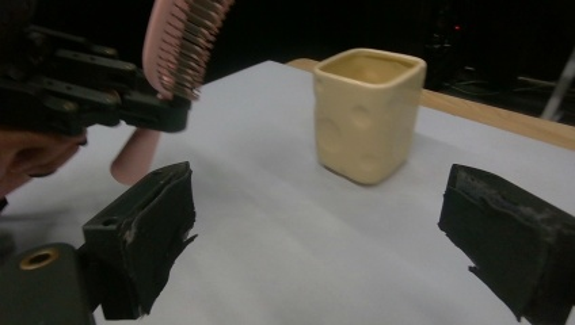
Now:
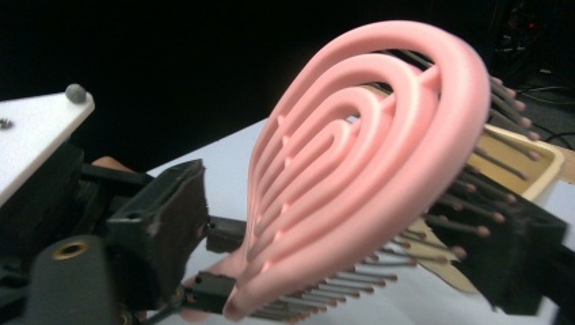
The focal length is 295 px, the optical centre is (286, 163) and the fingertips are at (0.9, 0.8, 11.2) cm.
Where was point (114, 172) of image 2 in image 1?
[56, 31]
